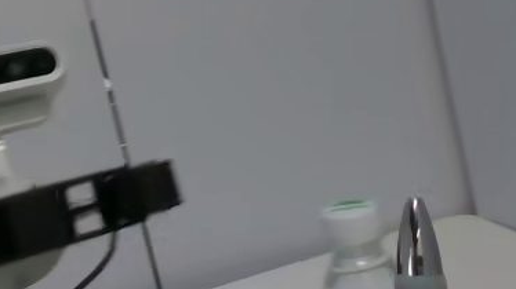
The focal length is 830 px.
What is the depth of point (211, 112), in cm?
87.1
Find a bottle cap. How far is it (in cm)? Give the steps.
Position in the image: (352, 222)
Edges: (326, 229), (378, 216)
Apparent size = sqrt((378 - 326)**2 + (229 - 216)**2) = 54 px
Physical size ~ 2.9 cm
Depth = focal length * physical size / apparent size = 830 * 2.9 / 54 = 44.6 cm
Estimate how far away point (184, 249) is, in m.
0.882
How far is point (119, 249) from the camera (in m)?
0.868
